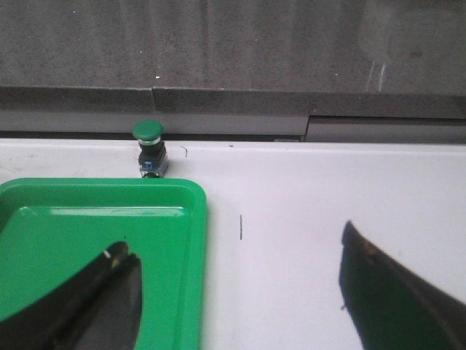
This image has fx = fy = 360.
Measured across, the green button comes to 1.5 inches.
Taking depth into account, the green button at pixel column 148, row 130 and the green tray at pixel column 59, row 222 are 6.1 inches apart.
In camera coordinates, the green tray has a depth of 17.2 inches.
